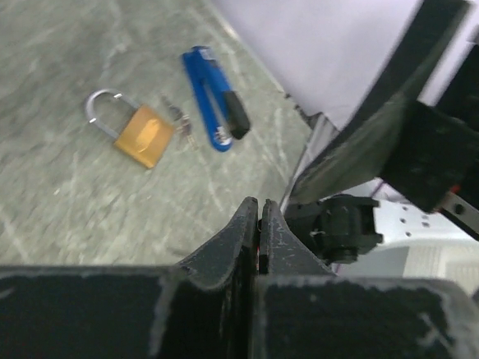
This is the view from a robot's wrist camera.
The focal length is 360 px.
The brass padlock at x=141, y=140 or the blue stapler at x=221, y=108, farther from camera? The blue stapler.
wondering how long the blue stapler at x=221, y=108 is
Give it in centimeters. 13.8 centimetres.
